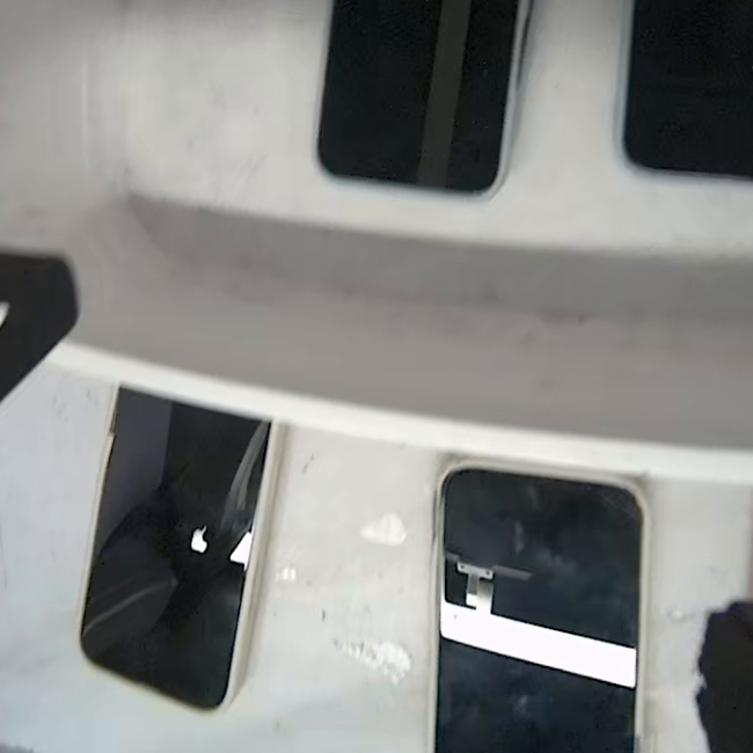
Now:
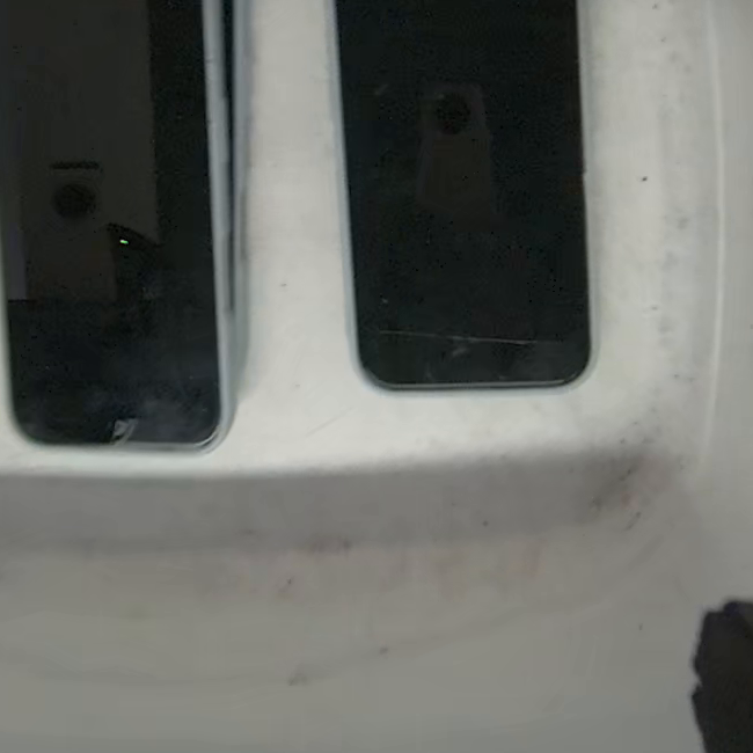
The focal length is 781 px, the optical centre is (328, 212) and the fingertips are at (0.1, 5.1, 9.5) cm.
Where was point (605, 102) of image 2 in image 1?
out of view
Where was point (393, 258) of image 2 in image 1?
[666, 67]
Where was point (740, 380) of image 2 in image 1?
out of view
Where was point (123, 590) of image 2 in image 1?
[380, 319]
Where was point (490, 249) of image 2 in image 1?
out of view
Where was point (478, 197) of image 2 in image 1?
[751, 21]
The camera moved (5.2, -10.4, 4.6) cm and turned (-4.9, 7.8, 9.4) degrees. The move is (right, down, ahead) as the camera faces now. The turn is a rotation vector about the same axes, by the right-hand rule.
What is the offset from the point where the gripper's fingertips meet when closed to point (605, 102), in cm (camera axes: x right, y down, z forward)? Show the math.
Match in image 1: out of view, so can't triangulate
Estimated depth ≈ 23.8 cm
Right of the camera ≈ 8.4 cm
Down from the camera ≈ -3.1 cm
Offset = (right, down, depth) - fingertips = (8.4, -3.1, 23.8) - (0.1, 5.1, 9.5) = (8.3, -8.2, 14.3) cm
Is that point where the fingertips would close? no
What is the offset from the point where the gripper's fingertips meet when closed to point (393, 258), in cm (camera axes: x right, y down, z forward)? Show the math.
Match in image 1: (666, 67)
Lens distortion: small
Corrected for the turn = (666, 67) rotated by (4.9, -7.8, -9.4) degrees = (520, -39)
Shift in y = -39 - 258 = -297 px
Pixels from centre = -39 - 212 = -251 px
Depth = (focal length · move down - pixels from centre · move ahead) / shift = (781 · (-10.4) - (-251) · 4.6) / (-297) = (-8122.4 - (-1154.6)) / (-297) = -6967.8 / (-297) = 23.5 cm
Right of the camera = (x - centre x) · depth / focal length = (393 - 328) · 23.5 / 781 = 2.0 cm
Down from the camera = (y - centre y) · depth / focal length = (258 - 212) · 23.5 / 781 = 1.4 cm
Offset = (right, down, depth) - fingertips = (2.0, 1.4, 23.5) - (0.1, 5.1, 9.5) = (1.9, -3.7, 14.0) cm
Is that point where the fingertips would close? no
